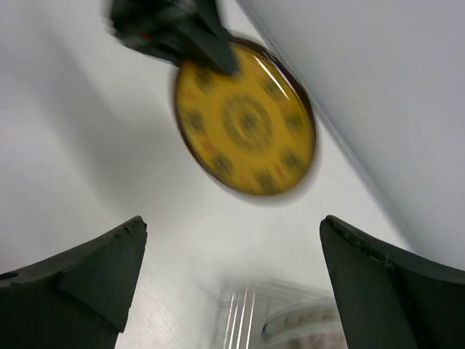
In a straight line, how far is the yellow plate @ (x=245, y=123) from the fingertips? Tell me briefly.
The fingertips are 5.2 inches from the yellow plate @ (x=245, y=123).
